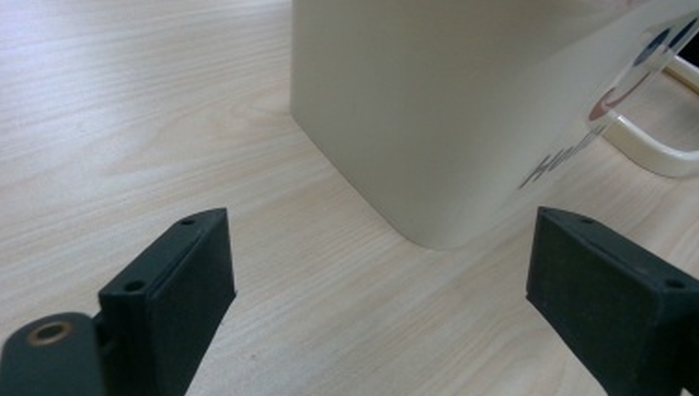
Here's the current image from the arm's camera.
- Does the camera see the spot at pixel (x=484, y=6) at a greater distance than the spot at pixel (x=599, y=341)?
- Yes.
- Please give distance of the spot at pixel (x=601, y=25) from the spot at pixel (x=599, y=341).
- About 83 mm, straight-line.
- How far back from the lens is the spot at pixel (x=514, y=153)?
- That's 152 mm.
